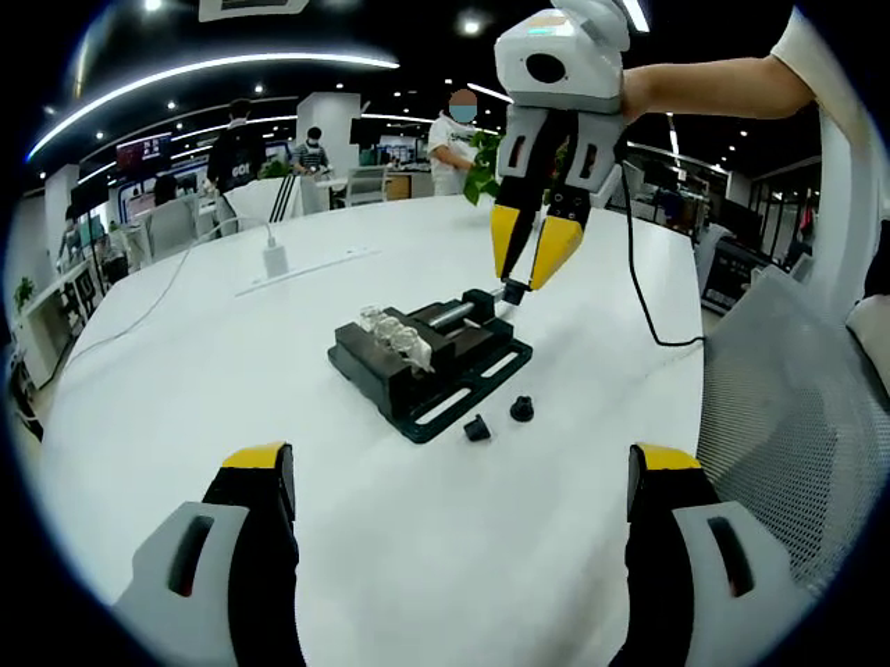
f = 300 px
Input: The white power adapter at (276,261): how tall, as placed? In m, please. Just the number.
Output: 0.058
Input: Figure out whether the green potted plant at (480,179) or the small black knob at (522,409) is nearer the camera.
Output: small black knob
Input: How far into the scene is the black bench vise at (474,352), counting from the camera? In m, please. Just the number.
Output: 0.251
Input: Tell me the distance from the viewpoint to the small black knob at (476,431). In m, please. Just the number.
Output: 0.190
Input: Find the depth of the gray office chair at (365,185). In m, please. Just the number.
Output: 3.086
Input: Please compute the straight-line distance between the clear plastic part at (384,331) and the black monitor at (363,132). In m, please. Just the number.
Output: 4.617
